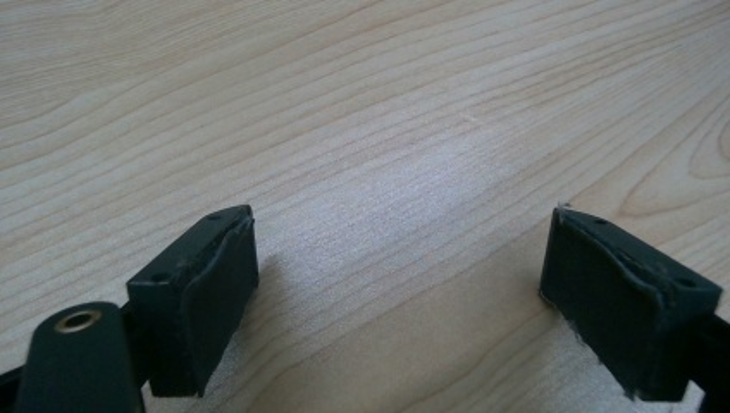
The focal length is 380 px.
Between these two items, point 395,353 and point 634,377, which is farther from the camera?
point 395,353

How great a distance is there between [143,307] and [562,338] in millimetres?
100

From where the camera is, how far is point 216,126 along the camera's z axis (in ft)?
0.432

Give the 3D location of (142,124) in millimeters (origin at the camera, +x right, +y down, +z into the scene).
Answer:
(-79, -29, 132)

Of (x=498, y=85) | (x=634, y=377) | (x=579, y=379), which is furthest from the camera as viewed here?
(x=498, y=85)

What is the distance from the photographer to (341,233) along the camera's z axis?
0.114 metres

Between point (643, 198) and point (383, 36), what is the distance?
11.2cm

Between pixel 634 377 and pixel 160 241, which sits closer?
pixel 634 377

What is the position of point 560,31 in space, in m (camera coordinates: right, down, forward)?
(0.082, -0.073, 0.155)

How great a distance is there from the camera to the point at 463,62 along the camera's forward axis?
147mm

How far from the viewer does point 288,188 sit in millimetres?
121

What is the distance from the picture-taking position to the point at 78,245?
111 mm

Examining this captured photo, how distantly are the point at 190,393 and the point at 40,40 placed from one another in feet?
0.542

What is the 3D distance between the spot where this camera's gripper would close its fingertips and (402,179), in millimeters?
19

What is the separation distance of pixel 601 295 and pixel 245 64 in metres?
0.139

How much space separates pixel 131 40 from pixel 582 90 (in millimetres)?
180

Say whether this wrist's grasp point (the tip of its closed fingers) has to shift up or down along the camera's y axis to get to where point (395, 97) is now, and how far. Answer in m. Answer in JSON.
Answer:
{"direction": "up", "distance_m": 0.048}

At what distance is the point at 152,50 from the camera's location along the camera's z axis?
0.487 feet

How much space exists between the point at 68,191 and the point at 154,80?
0.168 feet

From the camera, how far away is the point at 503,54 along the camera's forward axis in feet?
0.489

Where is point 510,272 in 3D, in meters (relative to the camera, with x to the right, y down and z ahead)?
(0.042, 0.019, 0.109)

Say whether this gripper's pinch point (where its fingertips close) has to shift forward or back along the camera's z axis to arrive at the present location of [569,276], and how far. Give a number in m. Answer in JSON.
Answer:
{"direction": "back", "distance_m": 0.032}

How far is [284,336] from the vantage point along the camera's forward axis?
0.101 metres

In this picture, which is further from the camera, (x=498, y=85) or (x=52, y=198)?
(x=498, y=85)

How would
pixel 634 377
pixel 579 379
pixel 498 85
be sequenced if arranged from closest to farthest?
pixel 634 377, pixel 579 379, pixel 498 85

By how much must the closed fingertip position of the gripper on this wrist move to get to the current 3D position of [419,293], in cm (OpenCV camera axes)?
(0.6, 1.7, -0.7)

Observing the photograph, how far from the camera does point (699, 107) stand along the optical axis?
138mm
